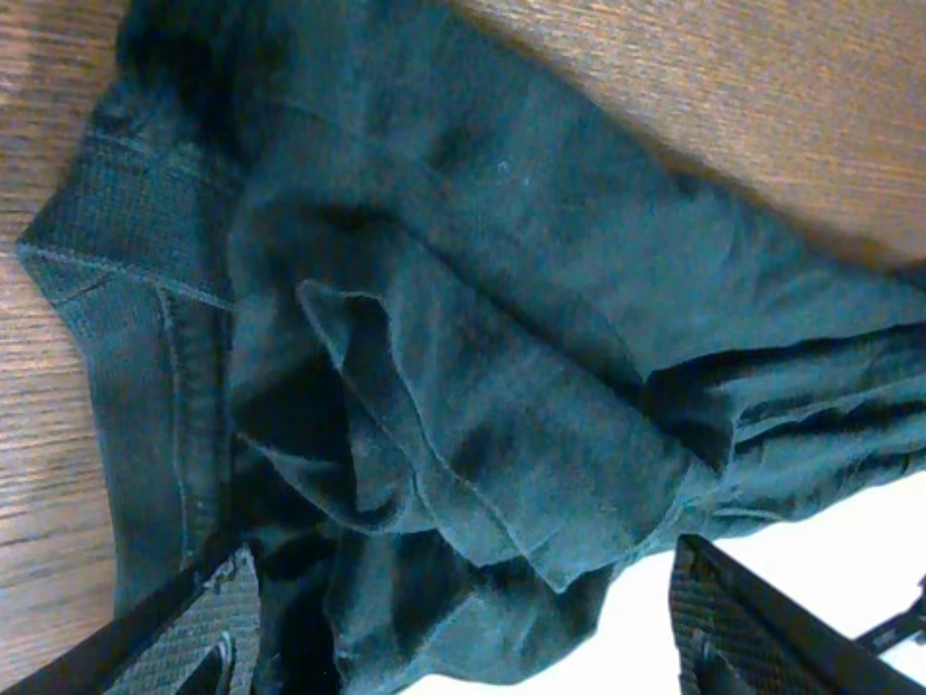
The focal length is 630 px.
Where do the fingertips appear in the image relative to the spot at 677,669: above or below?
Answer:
Above
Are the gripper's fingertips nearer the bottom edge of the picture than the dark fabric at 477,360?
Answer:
Yes
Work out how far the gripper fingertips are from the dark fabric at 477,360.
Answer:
About 48 mm
